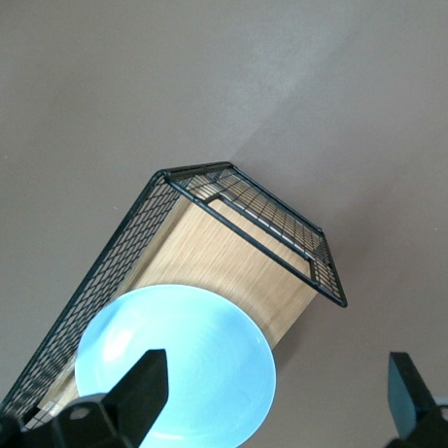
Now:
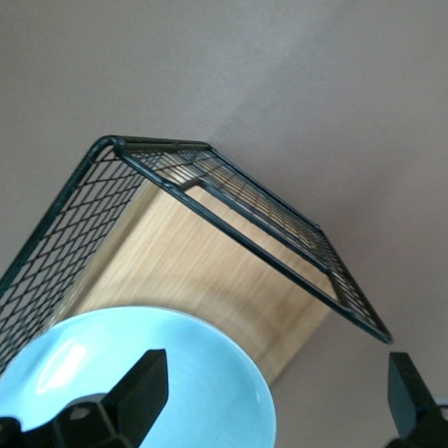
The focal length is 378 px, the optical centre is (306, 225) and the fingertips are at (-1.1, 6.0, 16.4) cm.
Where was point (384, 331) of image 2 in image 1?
[343, 301]
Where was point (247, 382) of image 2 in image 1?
[255, 345]
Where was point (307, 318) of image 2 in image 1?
[300, 298]
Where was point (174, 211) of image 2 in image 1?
[202, 216]
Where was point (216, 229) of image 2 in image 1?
[230, 231]
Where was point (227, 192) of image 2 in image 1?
[240, 203]
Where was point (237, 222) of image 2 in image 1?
[246, 225]
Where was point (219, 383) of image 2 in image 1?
[234, 345]
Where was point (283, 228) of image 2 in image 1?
[282, 230]
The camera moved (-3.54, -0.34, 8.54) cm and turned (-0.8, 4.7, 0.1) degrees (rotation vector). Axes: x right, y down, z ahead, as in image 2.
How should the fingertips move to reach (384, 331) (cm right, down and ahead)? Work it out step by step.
Same point in image 1: (343, 301)
Lens distortion: small
With the camera's turn undone = (343, 301) rotated by (0.8, -4.7, -0.1) degrees = (312, 295)
Parallax in x = 312 - 384 = -72 px
Pixels from centre = 312 - 306 = 6 px
Depth = (focal length × move right - pixels from centre × move ahead) / parallax = (378 × (-3.54) - 6 × 8.54) / (-72) = (-1338.12 - 51.24) / (-72) = -1389.36 / (-72) = 19.3 cm
Right of the camera = (x - centre x) × depth / focal length = (384 - 306) × 19.3 / 378 = 4.0 cm
Down from the camera = (y - centre y) × depth / focal length = (331 - 225) × 19.3 / 378 = 5.4 cm
From the fingertips = (right, down, depth) - fingertips = (4.0, 5.4, 19.3) - (-1.1, 6.0, 16.4) = (5.1, -0.6, 2.9) cm
Between the fingers? no
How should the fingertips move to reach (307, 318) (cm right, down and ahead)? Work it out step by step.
Same point in image 1: (300, 298)
Lens distortion: small
With the camera's turn undone = (300, 298) rotated by (0.8, -4.7, -0.1) degrees = (269, 293)
Parallax in x = 269 - 307 = -38 px
Pixels from centre = 269 - 306 = -37 px
Depth = (focal length × move right - pixels from centre × move ahead) / parallax = (378 × (-3.54) - (-37) × 8.54) / (-38) = (-1338.12 - (-315.98)) / (-38) = -1022.14 / (-38) = 26.9 cm
Right of the camera = (x - centre x) × depth / focal length = (307 - 306) × 26.9 / 378 = 0.1 cm
Down from the camera = (y - centre y) × depth / focal length = (318 - 225) × 26.9 / 378 = 6.6 cm
From the fingertips = (right, down, depth) - fingertips = (0.1, 6.6, 26.9) - (-1.1, 6.0, 16.4) = (1.2, 0.6, 10.5) cm
Between the fingers? no
